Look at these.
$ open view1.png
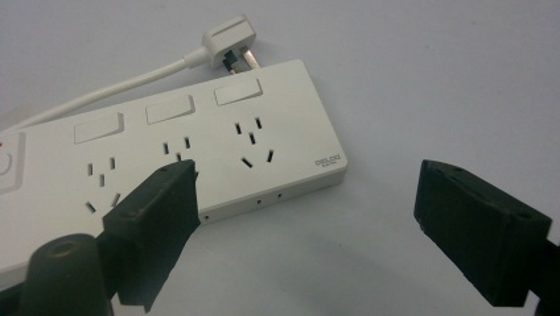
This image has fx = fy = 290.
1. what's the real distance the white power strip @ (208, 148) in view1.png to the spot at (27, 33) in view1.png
0.215 m.
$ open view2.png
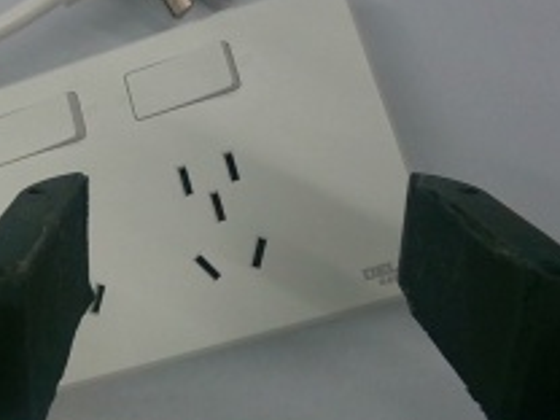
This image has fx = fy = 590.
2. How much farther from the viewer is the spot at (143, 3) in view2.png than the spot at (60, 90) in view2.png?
0.025 m.
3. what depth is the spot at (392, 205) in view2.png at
0.149 m.
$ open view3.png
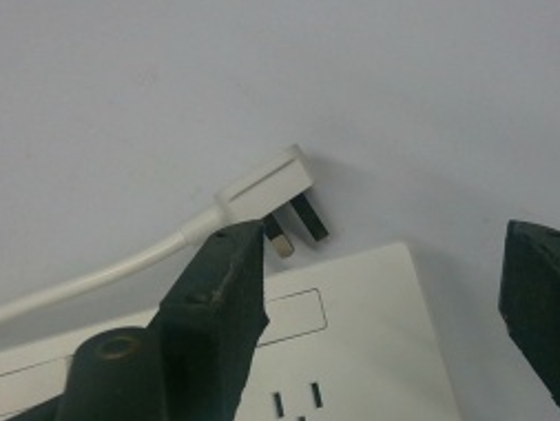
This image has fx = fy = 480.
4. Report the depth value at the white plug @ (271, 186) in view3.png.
0.167 m.
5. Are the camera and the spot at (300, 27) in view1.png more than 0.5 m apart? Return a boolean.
False
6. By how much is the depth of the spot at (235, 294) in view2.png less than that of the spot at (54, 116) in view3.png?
0.097 m.
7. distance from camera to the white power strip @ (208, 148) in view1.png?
0.168 m.
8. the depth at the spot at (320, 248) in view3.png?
0.189 m.
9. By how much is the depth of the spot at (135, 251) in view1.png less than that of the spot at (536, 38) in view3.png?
0.130 m.
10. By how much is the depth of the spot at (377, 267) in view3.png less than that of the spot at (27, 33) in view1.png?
0.086 m.
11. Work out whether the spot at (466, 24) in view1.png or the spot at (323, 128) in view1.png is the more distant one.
The spot at (466, 24) in view1.png.
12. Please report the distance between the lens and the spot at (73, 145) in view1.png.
0.171 m.
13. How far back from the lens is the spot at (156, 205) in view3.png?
0.215 m.
